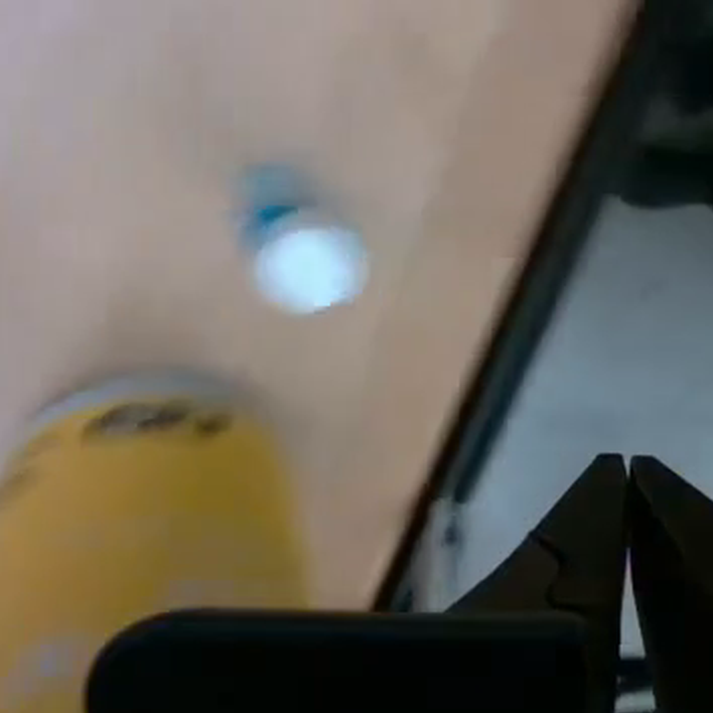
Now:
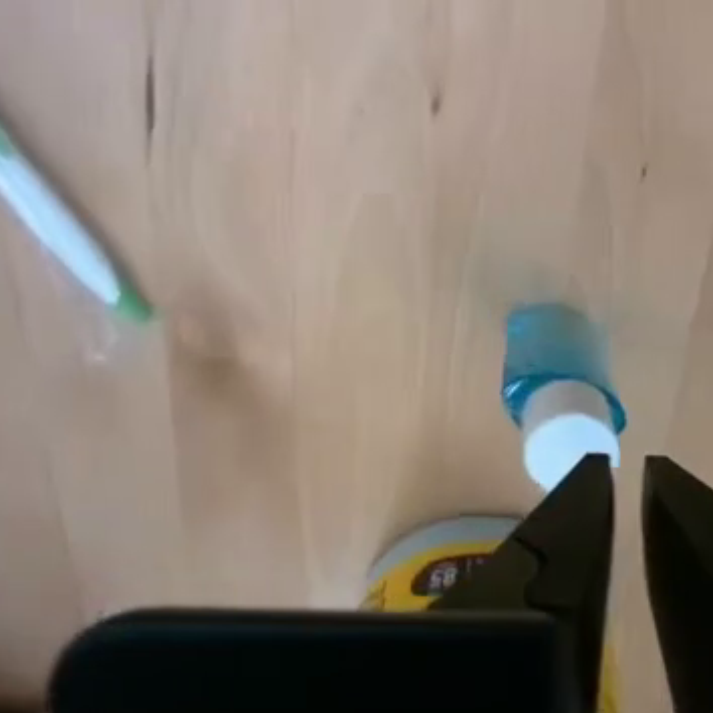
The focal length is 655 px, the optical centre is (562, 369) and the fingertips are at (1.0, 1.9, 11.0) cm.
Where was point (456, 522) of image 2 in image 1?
[148, 378]
